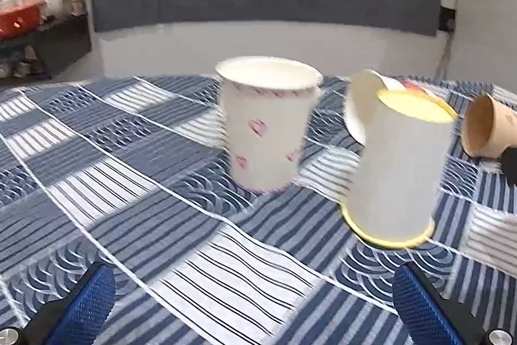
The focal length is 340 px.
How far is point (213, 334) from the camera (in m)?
0.162
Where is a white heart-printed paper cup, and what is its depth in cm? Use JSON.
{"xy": [267, 95], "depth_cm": 21.6}
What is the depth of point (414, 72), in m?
1.093
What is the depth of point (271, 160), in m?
0.248
